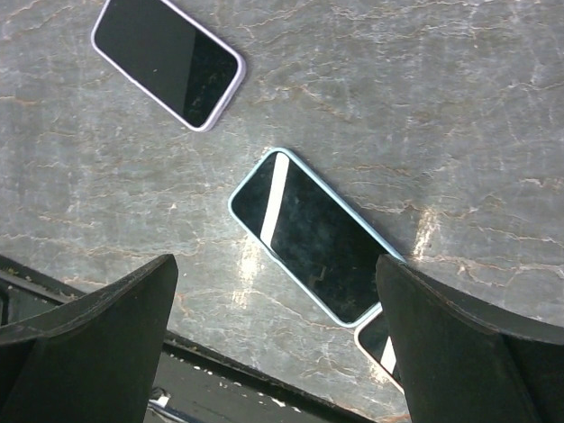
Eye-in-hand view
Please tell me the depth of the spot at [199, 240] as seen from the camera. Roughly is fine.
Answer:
The camera is separated from the spot at [199, 240] by 13 inches.
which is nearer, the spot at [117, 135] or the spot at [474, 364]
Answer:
Of the spot at [117, 135] and the spot at [474, 364], the shallower in depth is the spot at [474, 364].
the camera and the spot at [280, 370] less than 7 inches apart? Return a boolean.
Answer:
False
